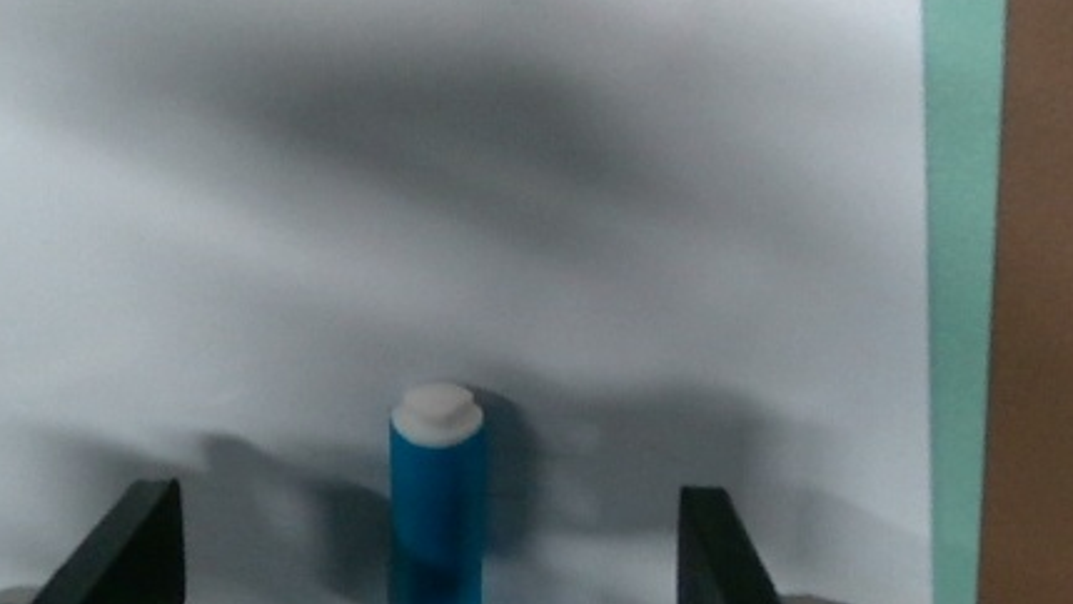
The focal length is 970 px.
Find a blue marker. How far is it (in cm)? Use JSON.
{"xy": [437, 567], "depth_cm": 16.0}
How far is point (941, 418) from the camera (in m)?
0.168
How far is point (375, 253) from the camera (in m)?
0.162
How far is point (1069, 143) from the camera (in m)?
0.159
